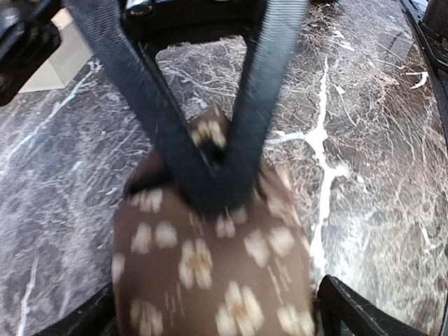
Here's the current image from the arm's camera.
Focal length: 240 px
1. what correction lines the end effector up with the fabric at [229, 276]? horizontal and vertical
A: 1 mm right, 38 mm down
B: 1 mm right, 38 mm up
B
